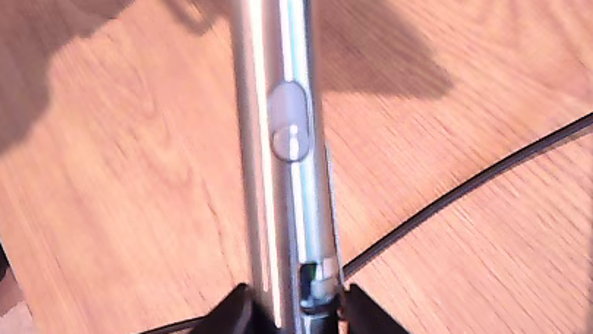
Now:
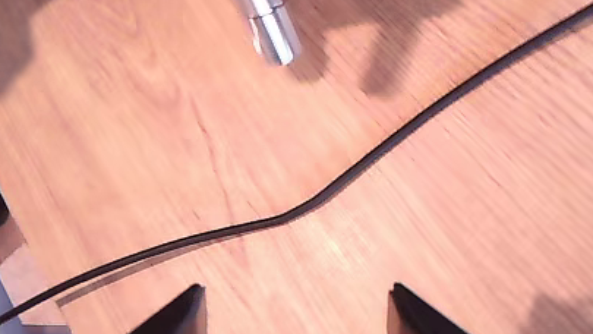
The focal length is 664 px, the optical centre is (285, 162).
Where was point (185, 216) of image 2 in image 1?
[190, 296]
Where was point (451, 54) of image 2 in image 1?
[455, 153]
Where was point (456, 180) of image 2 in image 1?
[458, 275]
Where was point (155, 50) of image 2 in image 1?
[171, 132]
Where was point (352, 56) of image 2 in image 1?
[359, 148]
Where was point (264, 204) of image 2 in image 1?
hidden
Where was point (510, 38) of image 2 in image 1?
[511, 141]
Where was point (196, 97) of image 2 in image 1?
[208, 179]
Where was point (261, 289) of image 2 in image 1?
out of view
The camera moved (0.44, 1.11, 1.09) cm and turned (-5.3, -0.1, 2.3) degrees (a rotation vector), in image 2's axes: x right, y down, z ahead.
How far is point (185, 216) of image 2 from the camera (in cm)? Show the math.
Same point in image 1: (190, 296)
Lens distortion: small
Corrected for the turn = (190, 296) rotated by (5.3, 0.1, -2.3) degrees = (197, 237)
Disparity in y = 237 - 216 = 21 px
Pixels from centre = 237 - 162 = 75 px
Depth = (focal length * move down - pixels from centre * move ahead) / disparity = (664 * 1.11 - 75 * 1.09) / 21 = (737.04 - 81.75) / 21 = 655.29 / 21 = 31.2 cm
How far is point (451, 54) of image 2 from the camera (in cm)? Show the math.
Same point in image 1: (455, 153)
Lens distortion: small
Corrected for the turn = (455, 153) rotated by (5.3, 0.1, -2.3) degrees = (456, 84)
Disparity in y = 84 - 54 = 30 px
Pixels from centre = 84 - 162 = -78 px
Depth = (focal length * move down - pixels from centre * move ahead) / disparity = (664 * 1.11 - (-78) * 1.09) / 30 = (737.04 - (-85.02)) / 30 = 822.06 / 30 = 27.4 cm
